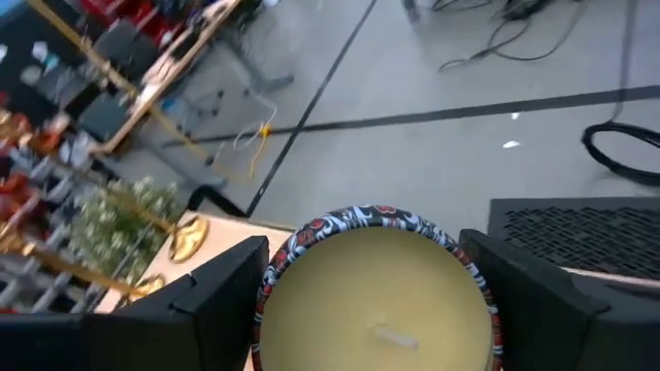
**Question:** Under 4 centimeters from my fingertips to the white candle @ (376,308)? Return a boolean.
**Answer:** True

